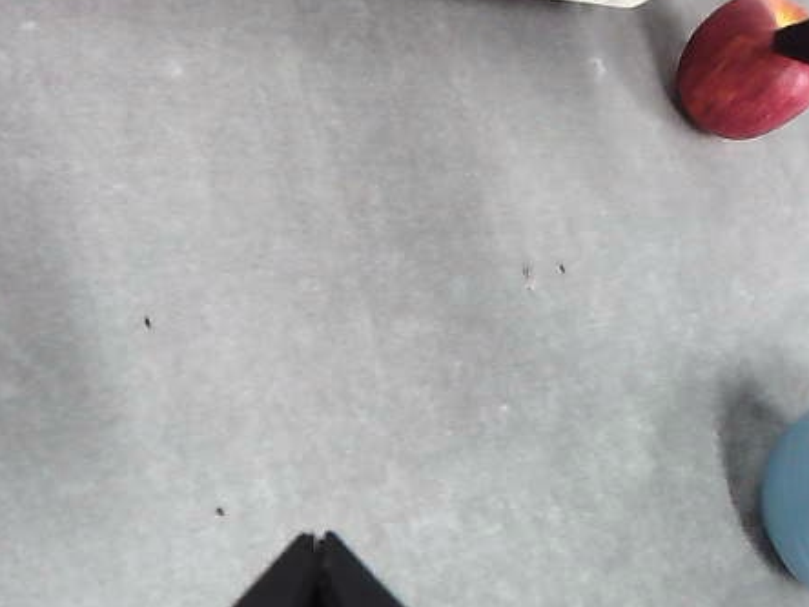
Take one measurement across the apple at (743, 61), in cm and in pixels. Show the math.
Actual size ≈ 7.5 cm
Endpoints: (726, 2), (765, 133)
Size in pixels = √((765 − 726)² + (133 − 2)²) = 137 px
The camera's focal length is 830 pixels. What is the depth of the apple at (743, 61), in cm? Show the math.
Distance from the camera = focal length × actual size ÷ size in pixels = 830 × 7.5 ÷ 137 = 45.4 cm
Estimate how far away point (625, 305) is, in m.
0.428
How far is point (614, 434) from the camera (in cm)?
40.4
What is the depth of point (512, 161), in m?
0.411
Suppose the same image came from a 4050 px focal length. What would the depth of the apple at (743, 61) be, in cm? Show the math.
Distance from the camera = focal length × actual size ÷ size in pixels = 4050 × 7.5 ÷ 137 = 221.7 cm
